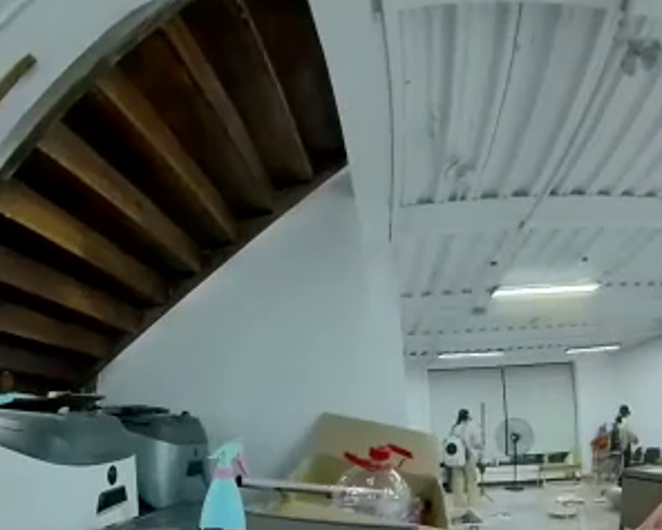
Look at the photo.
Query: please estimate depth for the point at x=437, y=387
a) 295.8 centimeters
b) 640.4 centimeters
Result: b
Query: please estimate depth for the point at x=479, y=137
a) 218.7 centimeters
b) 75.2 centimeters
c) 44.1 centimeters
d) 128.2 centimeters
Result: a
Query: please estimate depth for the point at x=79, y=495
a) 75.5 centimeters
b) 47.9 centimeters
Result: b
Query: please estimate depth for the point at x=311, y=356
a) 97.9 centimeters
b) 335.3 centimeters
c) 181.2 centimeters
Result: c
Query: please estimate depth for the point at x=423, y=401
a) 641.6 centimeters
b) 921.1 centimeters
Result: a
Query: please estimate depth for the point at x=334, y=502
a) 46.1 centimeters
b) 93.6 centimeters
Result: b
